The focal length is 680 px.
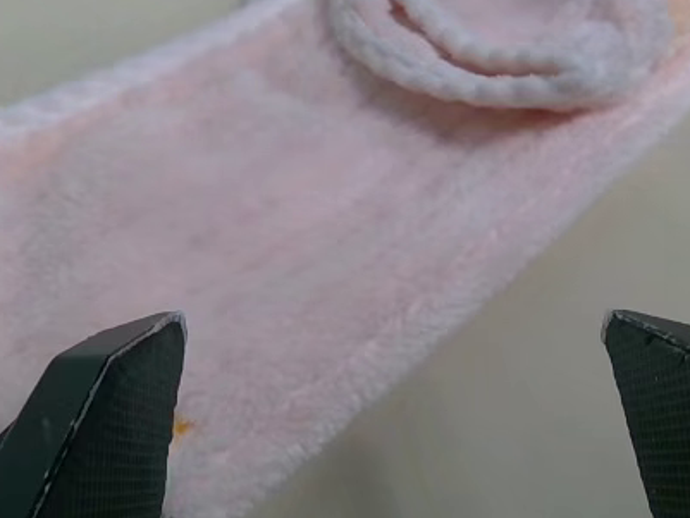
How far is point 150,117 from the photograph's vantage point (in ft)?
0.636

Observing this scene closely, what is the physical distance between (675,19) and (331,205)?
0.386ft

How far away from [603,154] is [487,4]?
0.193 feet

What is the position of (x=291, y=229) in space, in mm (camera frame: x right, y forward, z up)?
(-13, 171, 7)

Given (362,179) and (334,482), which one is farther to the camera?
(362,179)

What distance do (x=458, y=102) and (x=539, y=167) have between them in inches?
1.24

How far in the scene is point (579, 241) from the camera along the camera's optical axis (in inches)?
6.91

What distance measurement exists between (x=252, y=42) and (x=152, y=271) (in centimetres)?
9.5

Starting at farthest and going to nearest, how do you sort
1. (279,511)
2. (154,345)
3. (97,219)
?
1. (97,219)
2. (279,511)
3. (154,345)

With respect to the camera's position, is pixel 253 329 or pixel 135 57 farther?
pixel 135 57

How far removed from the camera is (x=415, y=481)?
0.130 meters

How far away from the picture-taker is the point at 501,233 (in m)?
0.175

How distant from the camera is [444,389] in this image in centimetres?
14.3

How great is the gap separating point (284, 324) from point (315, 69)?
3.75 inches

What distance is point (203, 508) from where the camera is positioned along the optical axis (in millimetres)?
120

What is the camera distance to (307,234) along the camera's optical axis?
0.558 feet

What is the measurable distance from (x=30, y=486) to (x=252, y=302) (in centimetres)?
9.5

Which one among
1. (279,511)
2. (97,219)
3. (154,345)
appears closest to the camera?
(154,345)

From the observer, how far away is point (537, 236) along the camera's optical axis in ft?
0.576

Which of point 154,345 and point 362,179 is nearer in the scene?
point 154,345

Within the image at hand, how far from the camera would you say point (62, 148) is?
18.0 cm

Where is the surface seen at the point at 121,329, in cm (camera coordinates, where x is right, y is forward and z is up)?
(-3.0, 9.2, -1.0)

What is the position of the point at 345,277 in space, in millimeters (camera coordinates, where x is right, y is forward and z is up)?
(0, 161, -5)
